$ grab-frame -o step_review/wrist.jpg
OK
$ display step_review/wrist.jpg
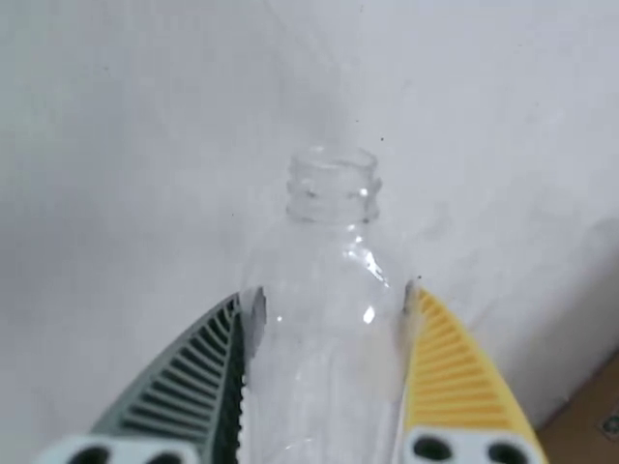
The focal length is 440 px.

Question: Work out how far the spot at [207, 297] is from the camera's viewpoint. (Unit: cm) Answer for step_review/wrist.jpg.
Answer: 17.4 centimeters.

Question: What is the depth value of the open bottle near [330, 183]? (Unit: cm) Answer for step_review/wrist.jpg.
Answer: 16.8 centimeters.

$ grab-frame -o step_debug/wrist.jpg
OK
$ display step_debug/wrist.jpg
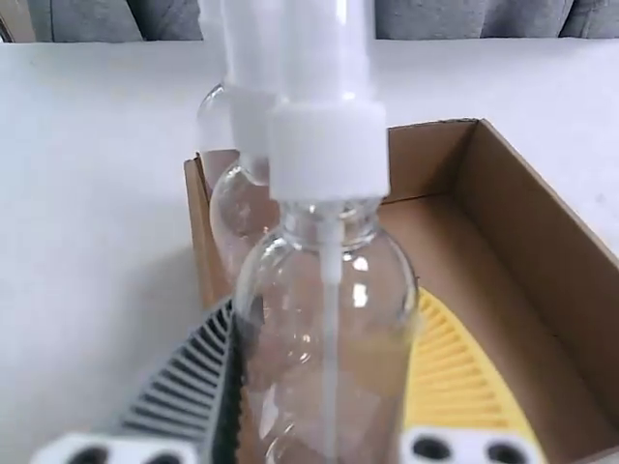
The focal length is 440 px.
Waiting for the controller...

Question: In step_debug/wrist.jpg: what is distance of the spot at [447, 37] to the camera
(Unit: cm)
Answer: 50.0 centimeters.

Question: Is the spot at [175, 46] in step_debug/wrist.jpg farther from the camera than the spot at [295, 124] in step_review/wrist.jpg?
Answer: Yes.

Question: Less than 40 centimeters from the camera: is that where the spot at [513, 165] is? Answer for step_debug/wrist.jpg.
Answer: Yes.

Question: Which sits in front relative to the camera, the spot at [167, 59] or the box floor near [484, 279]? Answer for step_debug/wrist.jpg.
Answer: The box floor near [484, 279].

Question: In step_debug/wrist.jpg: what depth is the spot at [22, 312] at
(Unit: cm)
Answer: 24.6 centimeters.

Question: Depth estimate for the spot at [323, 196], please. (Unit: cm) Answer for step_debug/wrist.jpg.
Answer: 9.0 centimeters.

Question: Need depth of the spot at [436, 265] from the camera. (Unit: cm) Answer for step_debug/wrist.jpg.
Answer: 27.9 centimeters.

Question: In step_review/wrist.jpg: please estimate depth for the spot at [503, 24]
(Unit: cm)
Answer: 17.2 centimeters.

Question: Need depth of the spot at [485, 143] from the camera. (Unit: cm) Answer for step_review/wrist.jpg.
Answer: 17.7 centimeters.

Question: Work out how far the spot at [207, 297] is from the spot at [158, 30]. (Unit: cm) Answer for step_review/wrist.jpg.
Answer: 10.1 centimeters.

